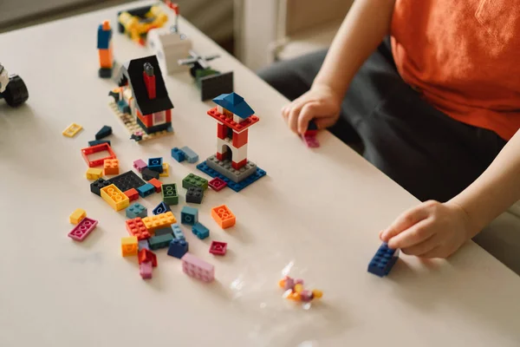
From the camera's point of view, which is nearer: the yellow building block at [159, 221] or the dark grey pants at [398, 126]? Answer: The yellow building block.
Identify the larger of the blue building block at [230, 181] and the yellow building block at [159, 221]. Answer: The blue building block.
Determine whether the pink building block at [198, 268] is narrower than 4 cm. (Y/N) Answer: Y.
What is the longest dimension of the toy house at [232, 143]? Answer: 10 cm.
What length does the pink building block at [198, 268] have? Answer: 3 cm.
